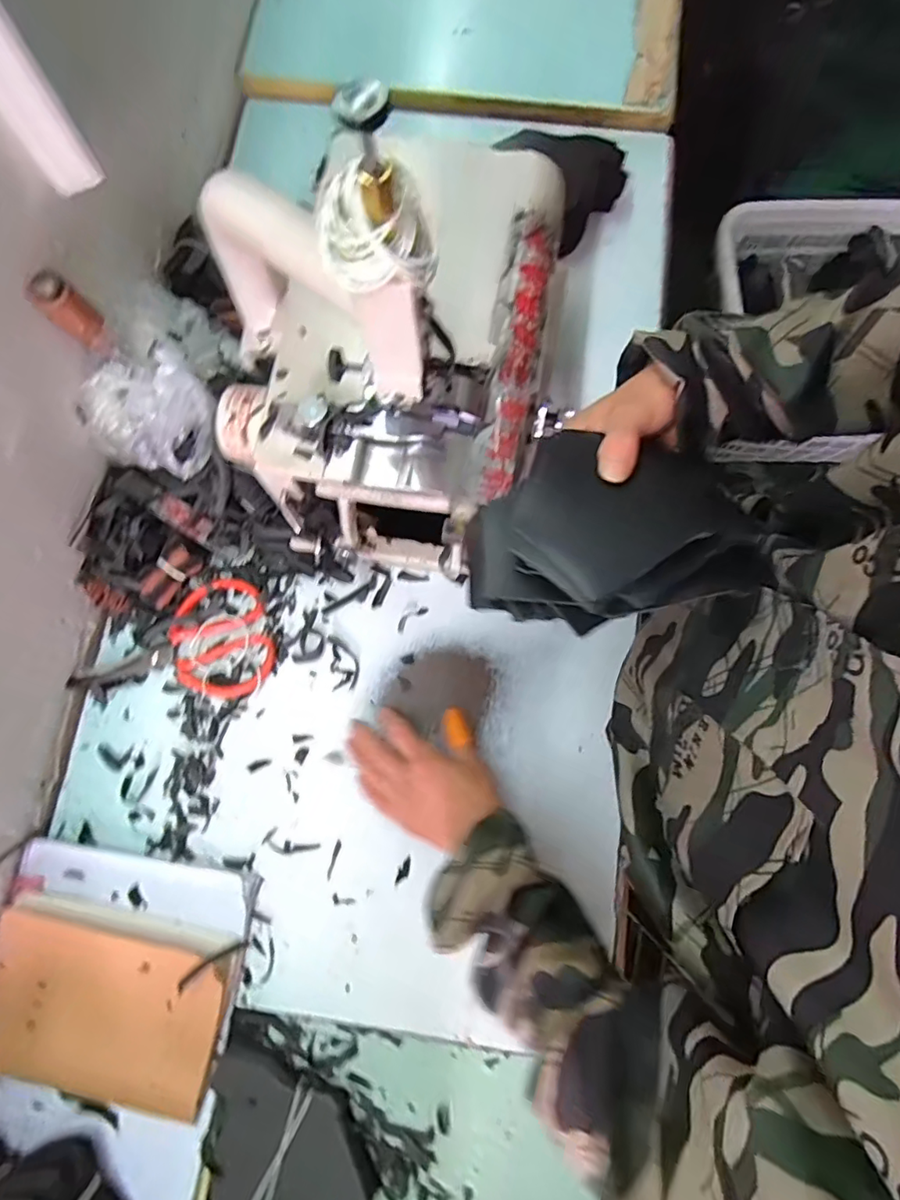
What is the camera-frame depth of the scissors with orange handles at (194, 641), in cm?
55.3
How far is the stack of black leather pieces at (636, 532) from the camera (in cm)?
33.0
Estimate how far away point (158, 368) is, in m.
0.489
